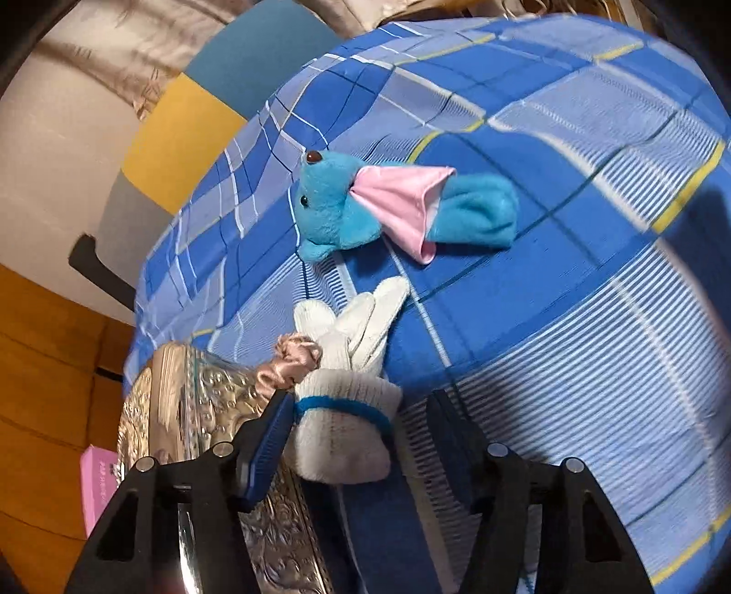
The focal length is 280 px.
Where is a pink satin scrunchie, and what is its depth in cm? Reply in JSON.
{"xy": [292, 360], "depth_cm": 12.2}
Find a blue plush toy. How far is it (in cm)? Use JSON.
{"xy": [338, 210], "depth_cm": 15.6}
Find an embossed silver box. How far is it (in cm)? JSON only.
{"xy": [200, 411], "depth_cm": 11.0}
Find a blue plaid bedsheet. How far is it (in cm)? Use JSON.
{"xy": [570, 192], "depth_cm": 11.0}
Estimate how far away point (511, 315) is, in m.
0.118
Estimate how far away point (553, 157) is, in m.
0.120
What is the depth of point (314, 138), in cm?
34.3
